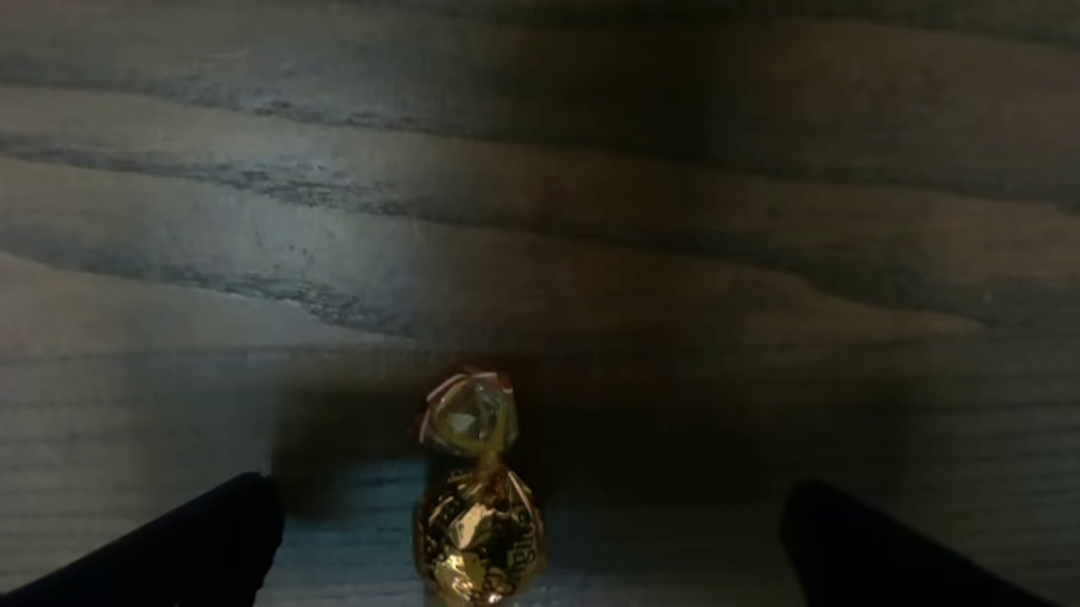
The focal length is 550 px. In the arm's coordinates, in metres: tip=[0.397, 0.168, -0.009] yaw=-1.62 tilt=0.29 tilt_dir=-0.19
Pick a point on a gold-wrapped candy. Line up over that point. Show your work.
Gold-wrapped candy: at (478, 526)
Spot straight below the gripper: (538, 478)
Offset right in the picture ≈ -0.010 m
Offset up in the picture ≈ -0.003 m
Picture right, in the arm's axes = (cos(yaw), sin(yaw)) = (cos(-1.62), sin(-1.62)) = (-0.049, -0.999)
Picture up, in the arm's axes = (-sin(yaw), cos(yaw)) = (0.999, -0.049)
Move = offset right × picture right + offset up × picture up = -0.010 × (-0.049, -0.999) + (-0.003) × (0.999, -0.049) = (-0.003, 0.010) m
Goal = tip + move = (0.397, 0.168) + (-0.003, 0.010) = (0.394, 0.178) m
Length of the move = √((-0.003)² + 0.010²) = 0.010 m
Lined up to begin with (within 0.02 m)? 0.010 < 0.02, so yes
